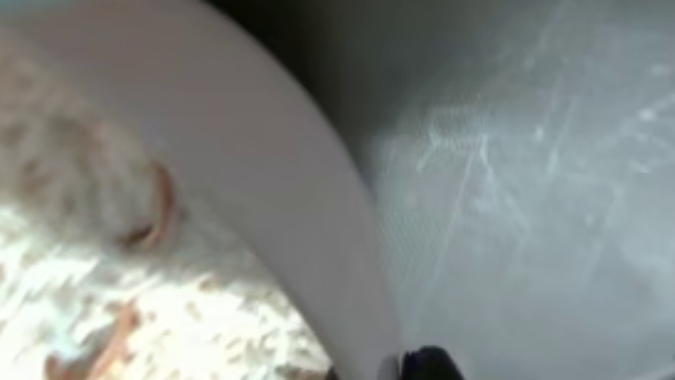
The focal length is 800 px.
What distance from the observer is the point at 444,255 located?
12.5 centimetres

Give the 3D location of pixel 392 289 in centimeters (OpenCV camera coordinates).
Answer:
(0.9, 1.6, 12.9)

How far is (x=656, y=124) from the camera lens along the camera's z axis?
4.38 inches

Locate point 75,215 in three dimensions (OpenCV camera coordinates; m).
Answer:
(-0.042, 0.004, 0.131)

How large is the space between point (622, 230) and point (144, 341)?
7.8 centimetres

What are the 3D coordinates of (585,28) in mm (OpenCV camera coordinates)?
(34, -22, 105)

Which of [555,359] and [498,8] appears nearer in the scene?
[498,8]

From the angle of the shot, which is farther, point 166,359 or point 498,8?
point 166,359

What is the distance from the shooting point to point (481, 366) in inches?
5.36

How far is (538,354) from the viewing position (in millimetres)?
134

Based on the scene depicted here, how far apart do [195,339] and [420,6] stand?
0.214 ft

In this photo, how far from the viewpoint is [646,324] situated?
0.423 ft

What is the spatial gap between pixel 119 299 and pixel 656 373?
0.089 meters

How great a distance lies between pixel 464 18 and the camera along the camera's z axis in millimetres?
106

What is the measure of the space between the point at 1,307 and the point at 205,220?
43 mm

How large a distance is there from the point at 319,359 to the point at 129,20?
0.200 feet

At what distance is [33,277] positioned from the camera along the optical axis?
0.138 m

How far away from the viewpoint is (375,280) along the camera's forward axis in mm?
127

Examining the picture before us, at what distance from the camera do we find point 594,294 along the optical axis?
12.7 centimetres

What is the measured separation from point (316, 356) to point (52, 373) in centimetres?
4.6

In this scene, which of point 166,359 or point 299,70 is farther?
point 166,359
